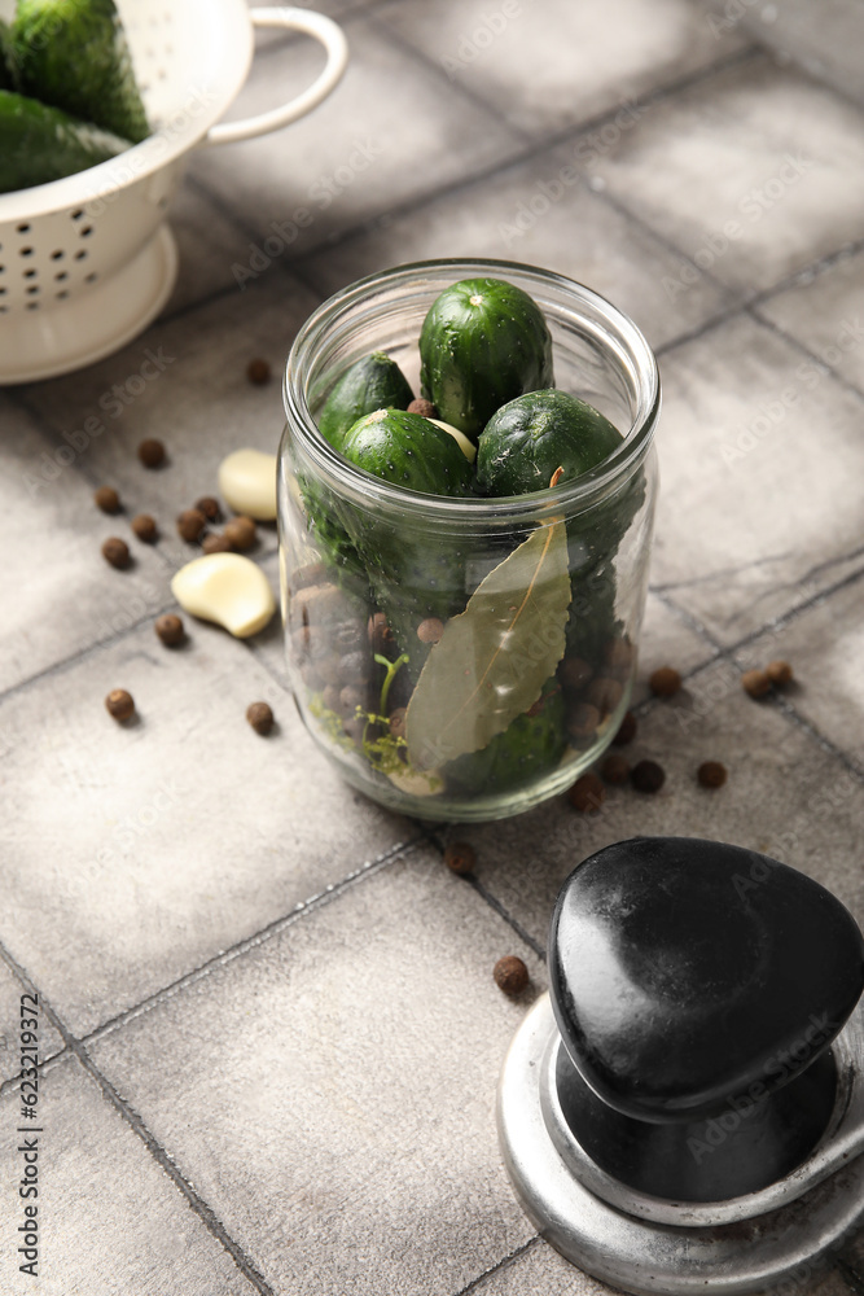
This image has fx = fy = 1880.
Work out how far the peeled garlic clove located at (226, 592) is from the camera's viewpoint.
0.510 metres.

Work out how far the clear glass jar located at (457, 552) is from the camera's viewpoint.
0.395 metres.

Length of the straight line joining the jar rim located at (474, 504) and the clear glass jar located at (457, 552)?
0.014 metres.

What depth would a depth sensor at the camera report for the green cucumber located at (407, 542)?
0.398 metres.

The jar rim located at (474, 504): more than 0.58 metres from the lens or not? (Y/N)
N.

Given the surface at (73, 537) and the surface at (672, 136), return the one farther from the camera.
The surface at (672, 136).

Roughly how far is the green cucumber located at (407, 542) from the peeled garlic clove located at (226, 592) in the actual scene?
0.123 metres.

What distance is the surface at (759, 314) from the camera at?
0.604 metres.

